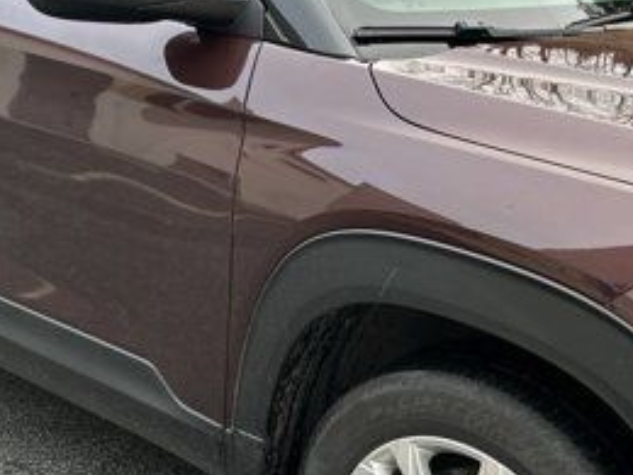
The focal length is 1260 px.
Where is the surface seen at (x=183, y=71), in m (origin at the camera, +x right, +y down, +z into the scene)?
(-0.25, -0.32, 2.49)

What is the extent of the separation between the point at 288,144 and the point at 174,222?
341 millimetres

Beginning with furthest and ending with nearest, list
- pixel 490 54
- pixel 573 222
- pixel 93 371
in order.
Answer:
pixel 93 371 → pixel 490 54 → pixel 573 222

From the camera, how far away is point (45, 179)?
277cm

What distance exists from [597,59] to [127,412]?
1247 mm

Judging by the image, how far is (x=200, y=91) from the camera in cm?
246

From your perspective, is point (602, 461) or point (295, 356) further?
point (295, 356)

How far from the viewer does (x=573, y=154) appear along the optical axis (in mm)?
1969

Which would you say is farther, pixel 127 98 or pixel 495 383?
pixel 127 98

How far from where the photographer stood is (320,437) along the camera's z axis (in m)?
2.35

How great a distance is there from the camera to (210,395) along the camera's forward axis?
2554 millimetres

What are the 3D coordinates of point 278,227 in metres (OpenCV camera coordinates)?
(-0.07, -0.02, 2.31)

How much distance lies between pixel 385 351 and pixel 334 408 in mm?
146

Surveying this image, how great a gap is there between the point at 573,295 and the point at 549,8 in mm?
1012

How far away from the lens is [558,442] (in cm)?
198

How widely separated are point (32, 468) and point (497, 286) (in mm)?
1850

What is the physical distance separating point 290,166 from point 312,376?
0.42 m

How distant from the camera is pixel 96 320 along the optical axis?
108 inches

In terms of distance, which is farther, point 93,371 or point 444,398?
point 93,371

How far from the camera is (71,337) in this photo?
2.82m

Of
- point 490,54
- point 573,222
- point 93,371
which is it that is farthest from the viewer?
point 93,371

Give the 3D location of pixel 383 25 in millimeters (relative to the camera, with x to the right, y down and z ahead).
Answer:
(129, -404, 2427)

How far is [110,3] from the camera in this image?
2.36m
